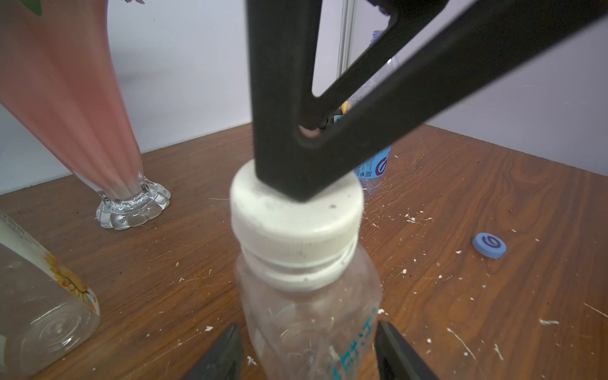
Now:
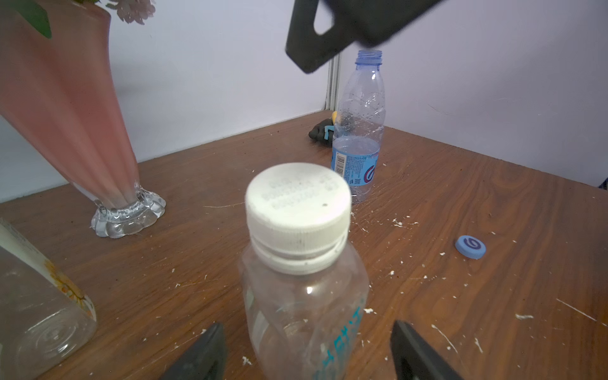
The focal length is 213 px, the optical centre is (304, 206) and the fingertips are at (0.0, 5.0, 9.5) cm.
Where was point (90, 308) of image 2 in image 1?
[92, 302]
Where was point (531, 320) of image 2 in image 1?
[556, 326]
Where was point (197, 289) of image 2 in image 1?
[201, 284]
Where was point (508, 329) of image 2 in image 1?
[530, 335]
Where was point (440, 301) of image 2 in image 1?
[457, 303]
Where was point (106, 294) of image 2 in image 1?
[110, 287]
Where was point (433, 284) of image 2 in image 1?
[449, 285]
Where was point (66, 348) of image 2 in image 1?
[70, 341]
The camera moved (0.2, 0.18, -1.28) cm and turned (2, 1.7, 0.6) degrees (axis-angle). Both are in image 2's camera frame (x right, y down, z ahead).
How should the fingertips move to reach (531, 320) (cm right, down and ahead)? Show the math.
Same point in image 1: (556, 326)
Lens distortion: small
Corrected for the turn = (556, 326) rotated by (-2, -1.7, -0.6) degrees = (547, 329)
Disparity in x = 547 − 531 = 16 px
Pixels from centre = 547 − 304 = 243 px
Depth = (focal length × move right − pixels from centre × move ahead) / disparity = (213 × 0.2 − 243 × (-1.28)) / 16 = (42.6 − (-311.04)) / 16 = 353.64 / 16 = 22.1 cm
Right of the camera ≈ 23.7 cm
Down from the camera ≈ 11.0 cm
Offset = (right, down, depth) − fingertips = (23.7, 11.0, 22.1) − (0.0, 5.0, 9.5) = (23.7, 6.0, 12.6) cm
Between the fingers? no
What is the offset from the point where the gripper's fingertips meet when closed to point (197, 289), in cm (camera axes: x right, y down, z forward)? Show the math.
Same point in image 1: (201, 284)
Lens distortion: small
Corrected for the turn = (201, 284) rotated by (-2, -1.7, -0.6) degrees = (192, 295)
Disparity in y = 295 − 289 = 6 px, too small to triangulate
Estimated depth ≈ 23.4 cm
Right of the camera ≈ -11.7 cm
Down from the camera ≈ 8.4 cm
Offset = (right, down, depth) − fingertips = (-11.7, 8.4, 23.4) − (0.0, 5.0, 9.5) = (-11.7, 3.4, 13.9) cm
Between the fingers? no
